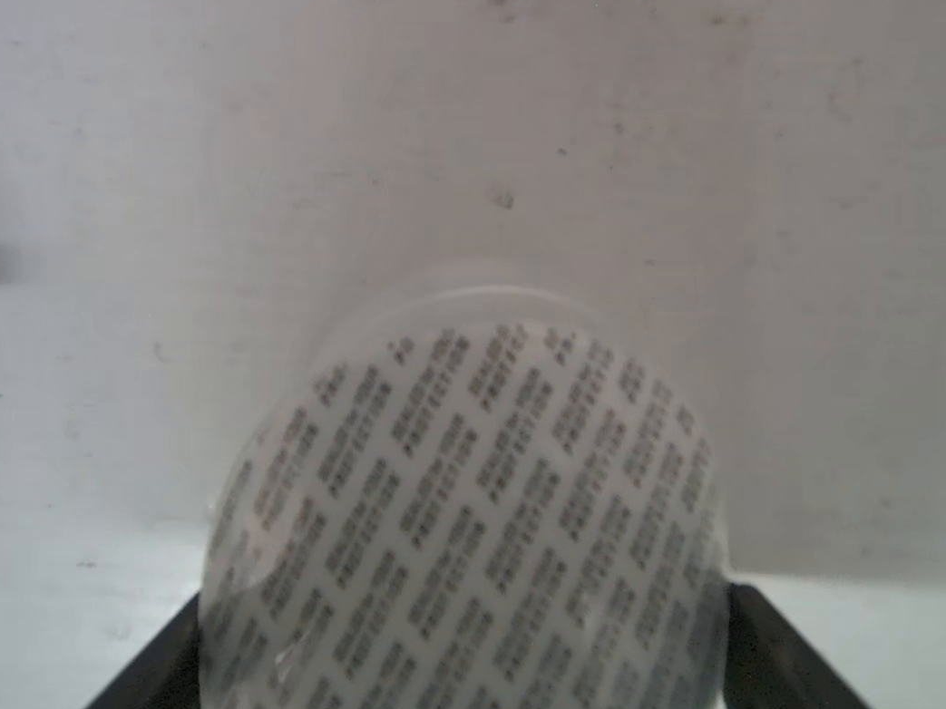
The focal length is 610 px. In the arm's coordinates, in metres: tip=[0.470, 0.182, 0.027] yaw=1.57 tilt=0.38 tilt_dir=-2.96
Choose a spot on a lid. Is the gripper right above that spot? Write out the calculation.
Lid: at (470, 579)
Spot straight below the gripper: (481, 616)
Error right in the image ~ 0.000 m
Error up in the image ~ 0.018 m
Image right, in the arm's axes = (cos(yaw), sin(yaw)) = (cos(1.57), sin(1.57)) = (0.001, 1.000)
Image up, in the arm's axes = (-sin(yaw), cos(yaw)) = (-1.000, 0.001)
Move = error right * image right + error up * image up = 0.000 * (0.001, 1.000) + 0.018 * (-1.000, 0.001) = (-0.018, 0.000) m
New position = tip + move = (0.470, 0.182) + (-0.018, 0.000) = (0.452, 0.182) m
Distance to move = sqrt((-0.018)**2 + 0.000**2) = 0.018 m
Lined up (within 0.02 m)? 0.018 < 0.02, so yes
